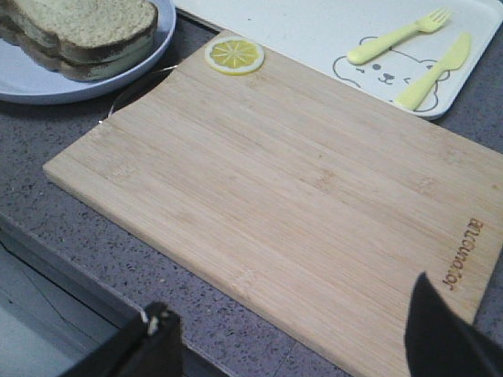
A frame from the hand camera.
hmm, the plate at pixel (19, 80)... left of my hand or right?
The answer is left.
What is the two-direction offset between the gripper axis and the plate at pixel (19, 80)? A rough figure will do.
It's 0.25 m to the left and 0.03 m up.
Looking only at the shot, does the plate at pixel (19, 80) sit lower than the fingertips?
No.
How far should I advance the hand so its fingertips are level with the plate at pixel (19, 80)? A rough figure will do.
I'd say 0.35 m.
